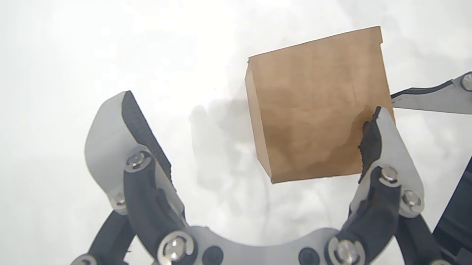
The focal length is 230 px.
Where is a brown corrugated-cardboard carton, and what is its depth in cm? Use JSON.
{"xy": [311, 94], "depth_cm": 13.3}
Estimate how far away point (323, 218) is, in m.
0.220
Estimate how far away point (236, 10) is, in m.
0.227
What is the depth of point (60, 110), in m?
0.197
